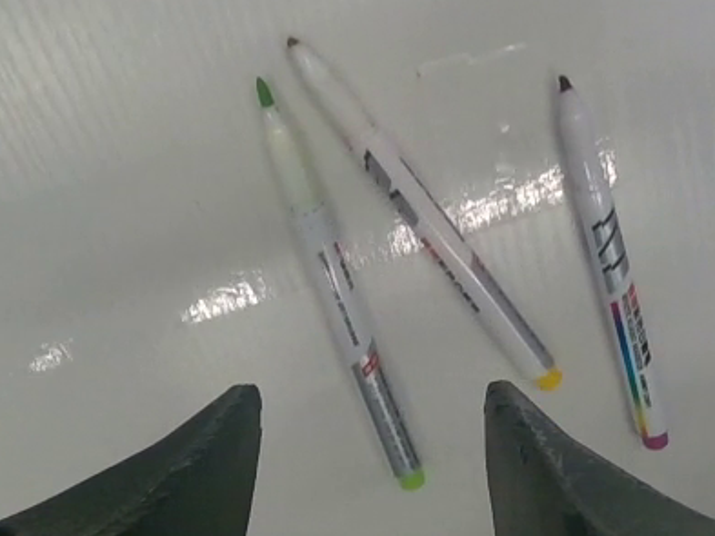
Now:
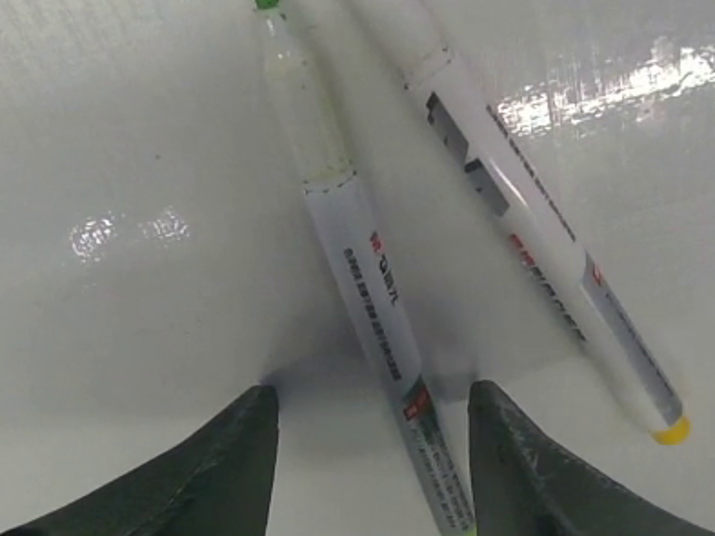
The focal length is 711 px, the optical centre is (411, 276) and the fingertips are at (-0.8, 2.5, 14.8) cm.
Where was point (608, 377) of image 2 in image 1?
[498, 338]
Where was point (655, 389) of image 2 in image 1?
[533, 347]
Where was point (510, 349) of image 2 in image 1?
[430, 322]
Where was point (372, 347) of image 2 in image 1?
[337, 321]
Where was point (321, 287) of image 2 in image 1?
[301, 284]
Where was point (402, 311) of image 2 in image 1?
[357, 295]
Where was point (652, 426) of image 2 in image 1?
[534, 375]
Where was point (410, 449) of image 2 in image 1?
[367, 400]
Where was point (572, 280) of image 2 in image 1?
[463, 266]
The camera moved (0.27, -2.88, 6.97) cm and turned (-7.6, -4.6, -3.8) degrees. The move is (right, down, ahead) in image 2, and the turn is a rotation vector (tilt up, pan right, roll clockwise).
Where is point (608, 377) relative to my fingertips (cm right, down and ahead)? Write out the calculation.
Match in image 1: (498, 338)
Lens distortion: small
With the camera's turn undone = (498, 338) rotated by (7.6, 4.6, 3.8) degrees = (555, 251)
Disparity in y = 251 − 377 = -126 px
Pixels from centre = 251 − 276 = -25 px
Depth = (focal length × move down − pixels from centre × move ahead) / disparity = (711 × (-2.88) − (-25) × 6.97) / (-126) = (-2047.68 − (-174.25)) / (-126) = -1873.43 / (-126) = 14.9 cm
Right of the camera = (x − centre x) × depth / focal length = (608 − 411) × 14.9 / 711 = 4.1 cm
Down from the camera = (y − centre y) × depth / focal length = (377 − 276) × 14.9 / 711 = 2.1 cm
Offset = (right, down, depth) − fingertips = (4.1, 2.1, 14.9) − (-0.8, 2.5, 14.8) = (4.9, -0.4, 0.1) cm
Between the fingers? maybe
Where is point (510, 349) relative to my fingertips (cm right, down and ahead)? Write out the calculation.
Match in image 1: (430, 322)
Lens distortion: small
With the camera's turn undone = (430, 322) rotated by (7.6, 4.6, 3.8) degrees = (487, 231)
Disparity in y = 231 − 349 = -118 px
Pixels from centre = 231 − 276 = -45 px
Depth = (focal length × move down − pixels from centre × move ahead) / disparity = (711 × (-2.88) − (-45) × 6.97) / (-118) = (-2047.68 − (-313.65)) / (-118) = -1734.03 / (-118) = 14.7 cm
Right of the camera = (x − centre x) × depth / focal length = (510 − 411) × 14.7 / 711 = 2.0 cm
Down from the camera = (y − centre y) × depth / focal length = (349 − 276) × 14.7 / 711 = 1.5 cm
Offset = (right, down, depth) − fingertips = (2.0, 1.5, 14.7) − (-0.8, 2.5, 14.8) = (2.8, -1.0, -0.1) cm
Between the fingers? maybe
